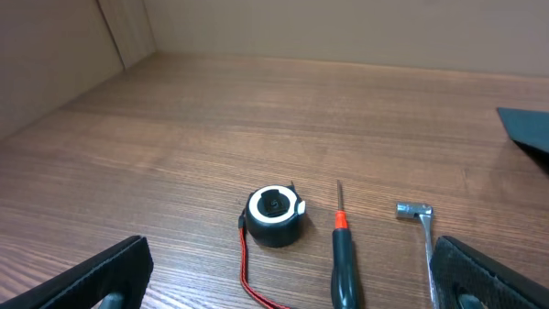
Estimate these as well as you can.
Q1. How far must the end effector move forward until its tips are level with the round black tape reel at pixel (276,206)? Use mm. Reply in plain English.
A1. Counting only the direction the gripper points, the round black tape reel at pixel (276,206) is ahead of the jaw tips by 150 mm.

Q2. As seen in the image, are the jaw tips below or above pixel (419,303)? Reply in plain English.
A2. The jaw tips appear above pixel (419,303) in the image.

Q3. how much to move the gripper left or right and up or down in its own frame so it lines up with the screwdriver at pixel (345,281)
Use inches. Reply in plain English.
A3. In the tool frame, pointing the fingers straight at the screwdriver at pixel (345,281) calls for a shift of 1.6 in right and 4.7 in down.

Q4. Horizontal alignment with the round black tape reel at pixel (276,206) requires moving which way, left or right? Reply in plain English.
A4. With respect to the fingers, the round black tape reel at pixel (276,206) is located on the left.

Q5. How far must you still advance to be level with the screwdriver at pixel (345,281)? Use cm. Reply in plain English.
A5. The forward offset of the screwdriver at pixel (345,281) from the gripper's fingertips along the approach axis is 8.7 cm.

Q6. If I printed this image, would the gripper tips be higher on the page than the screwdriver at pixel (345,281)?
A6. Yes.

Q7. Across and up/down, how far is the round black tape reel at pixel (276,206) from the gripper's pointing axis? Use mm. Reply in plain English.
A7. The in-plane displacement from the gripper axis to the round black tape reel at pixel (276,206) amounts to 16 mm left and 99 mm down.

